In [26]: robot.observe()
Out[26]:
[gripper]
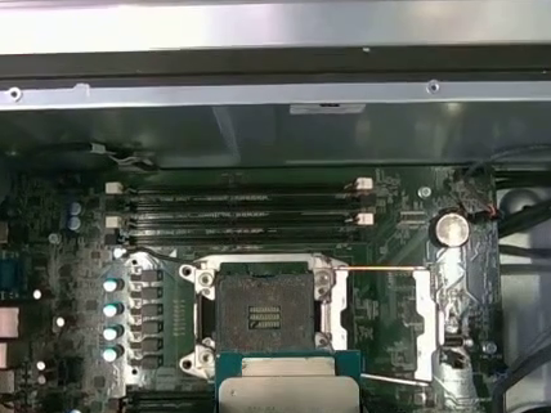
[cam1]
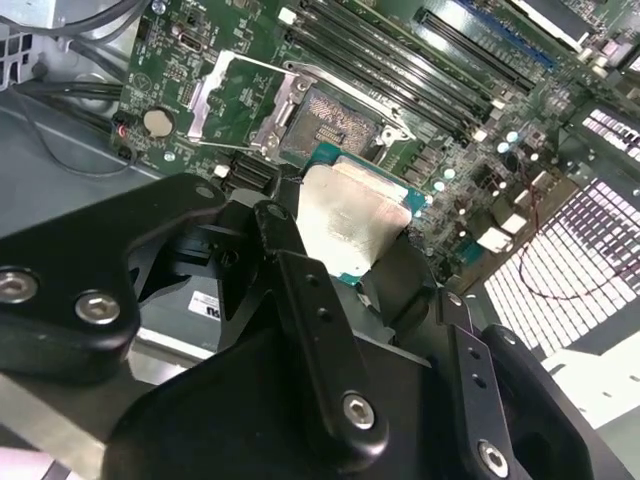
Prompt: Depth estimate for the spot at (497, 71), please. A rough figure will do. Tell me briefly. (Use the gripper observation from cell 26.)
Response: It's 17 cm away.

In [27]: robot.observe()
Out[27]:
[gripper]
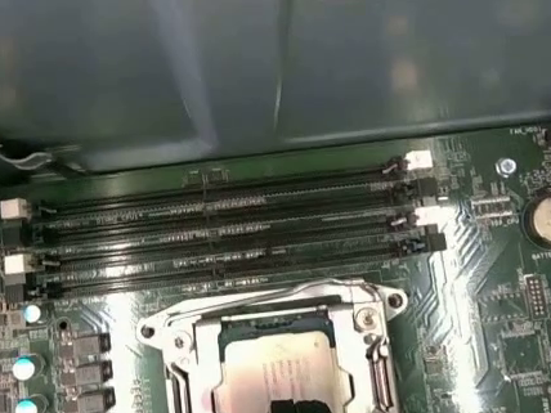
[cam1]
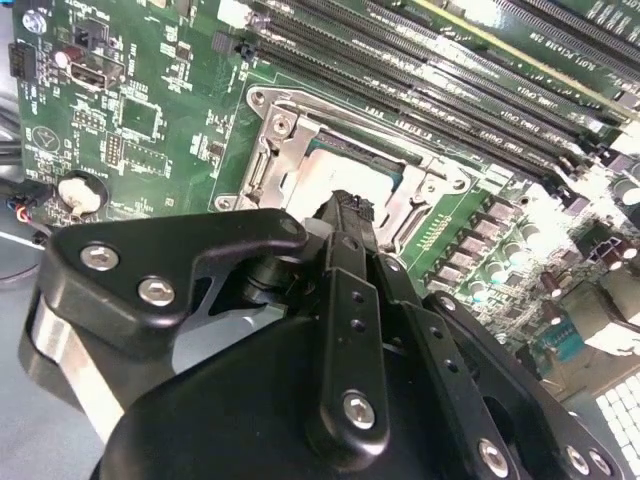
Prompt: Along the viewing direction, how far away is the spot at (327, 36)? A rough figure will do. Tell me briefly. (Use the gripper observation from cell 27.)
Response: It's 12 cm away.

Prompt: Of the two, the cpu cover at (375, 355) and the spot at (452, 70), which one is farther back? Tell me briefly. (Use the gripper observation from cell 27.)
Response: The farther one is the cpu cover at (375, 355).

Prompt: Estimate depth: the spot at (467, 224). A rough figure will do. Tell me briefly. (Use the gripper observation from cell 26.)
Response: Maybe 31 cm.

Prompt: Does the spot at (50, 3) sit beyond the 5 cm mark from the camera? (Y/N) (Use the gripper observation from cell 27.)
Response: Y.

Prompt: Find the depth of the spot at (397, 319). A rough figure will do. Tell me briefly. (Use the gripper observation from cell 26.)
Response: Estimated at 31 cm.

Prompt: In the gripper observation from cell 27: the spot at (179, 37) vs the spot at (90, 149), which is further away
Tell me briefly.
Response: The spot at (90, 149) is the farther one.

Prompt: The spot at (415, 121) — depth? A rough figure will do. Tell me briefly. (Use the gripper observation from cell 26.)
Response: Depth: 23 cm.

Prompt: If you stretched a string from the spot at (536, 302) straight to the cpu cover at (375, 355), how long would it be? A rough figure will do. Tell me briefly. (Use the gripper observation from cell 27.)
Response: Close to 7 cm.

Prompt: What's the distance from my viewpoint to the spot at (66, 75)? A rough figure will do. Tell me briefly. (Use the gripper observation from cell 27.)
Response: Estimated at 13 cm.

